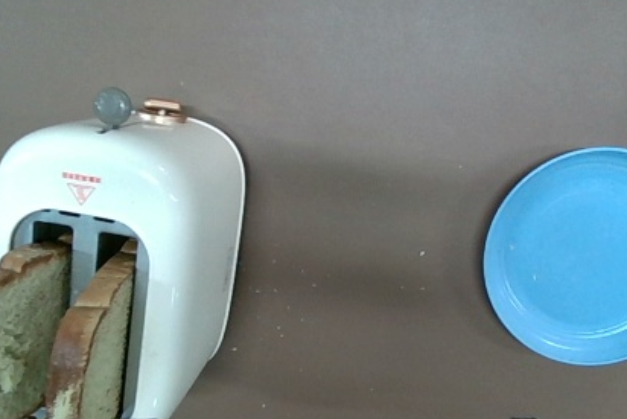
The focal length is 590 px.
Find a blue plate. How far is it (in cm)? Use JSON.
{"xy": [598, 246], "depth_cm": 52.9}
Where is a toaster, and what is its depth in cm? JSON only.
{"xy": [148, 174], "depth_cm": 36.0}
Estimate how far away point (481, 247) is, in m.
0.535
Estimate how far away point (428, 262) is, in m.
0.538
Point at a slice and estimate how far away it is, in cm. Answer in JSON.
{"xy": [2, 319], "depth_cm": 32.7}
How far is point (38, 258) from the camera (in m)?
0.352
